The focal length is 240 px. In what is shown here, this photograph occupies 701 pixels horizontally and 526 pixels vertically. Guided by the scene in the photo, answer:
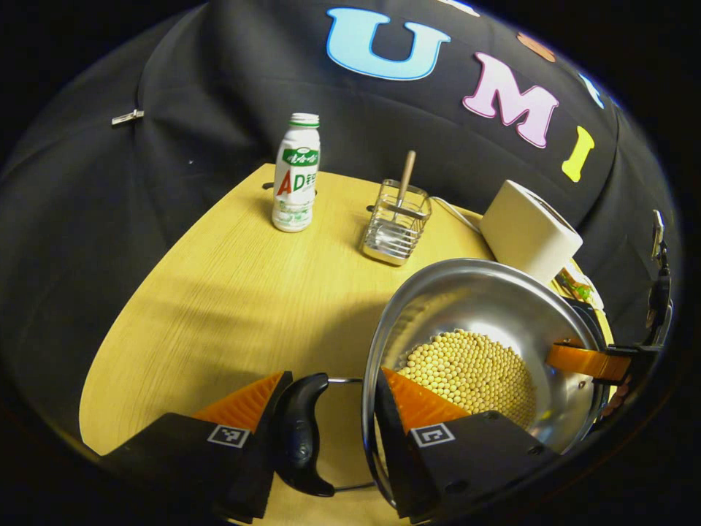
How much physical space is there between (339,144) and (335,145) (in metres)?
0.010

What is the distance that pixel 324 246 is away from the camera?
342mm

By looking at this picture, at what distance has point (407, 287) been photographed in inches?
6.45

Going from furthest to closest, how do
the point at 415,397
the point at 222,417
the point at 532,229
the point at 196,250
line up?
the point at 532,229, the point at 196,250, the point at 415,397, the point at 222,417

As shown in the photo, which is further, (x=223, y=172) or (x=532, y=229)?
(x=223, y=172)

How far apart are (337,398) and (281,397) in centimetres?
10.2

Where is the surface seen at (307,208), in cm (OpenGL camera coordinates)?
(-6.1, 8.9, -32.7)

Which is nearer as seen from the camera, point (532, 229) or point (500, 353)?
point (500, 353)

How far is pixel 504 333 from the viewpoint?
0.745 feet

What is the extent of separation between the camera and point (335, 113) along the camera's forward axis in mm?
509

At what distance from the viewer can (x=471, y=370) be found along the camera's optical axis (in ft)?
0.627

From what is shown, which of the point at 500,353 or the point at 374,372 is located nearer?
the point at 374,372

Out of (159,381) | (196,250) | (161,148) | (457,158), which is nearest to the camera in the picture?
(159,381)

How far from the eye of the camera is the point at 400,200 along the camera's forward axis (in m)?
0.337

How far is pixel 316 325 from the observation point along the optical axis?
23.8 centimetres

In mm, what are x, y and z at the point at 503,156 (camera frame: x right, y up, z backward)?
(507, 394, -572)

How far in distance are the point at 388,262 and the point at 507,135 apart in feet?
2.166

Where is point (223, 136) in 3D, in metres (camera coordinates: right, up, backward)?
(-0.333, 0.391, -0.483)

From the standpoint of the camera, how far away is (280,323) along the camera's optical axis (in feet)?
0.746

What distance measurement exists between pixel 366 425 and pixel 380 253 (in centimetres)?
27.1

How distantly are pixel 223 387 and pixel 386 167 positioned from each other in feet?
2.288

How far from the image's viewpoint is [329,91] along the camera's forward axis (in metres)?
0.454

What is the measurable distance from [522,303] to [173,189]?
2.679 ft
